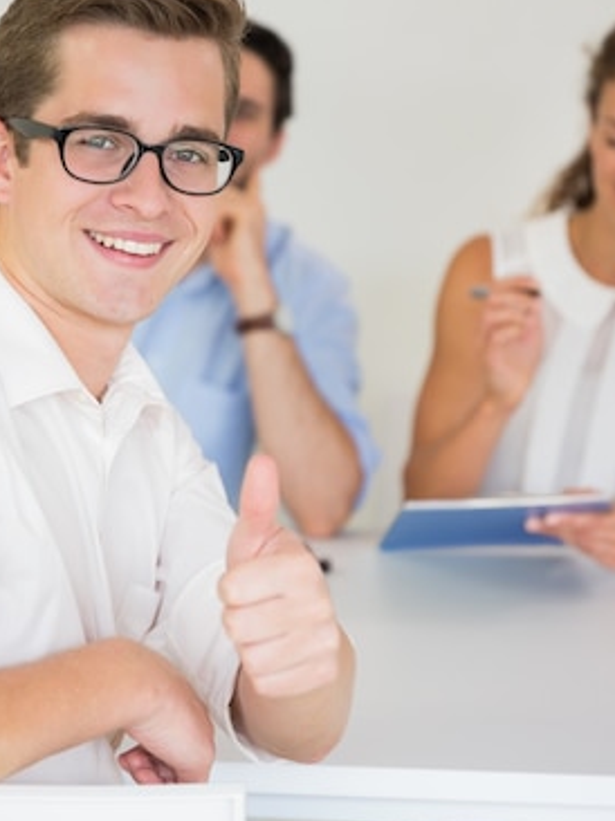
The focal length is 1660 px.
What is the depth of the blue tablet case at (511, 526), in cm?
218.9
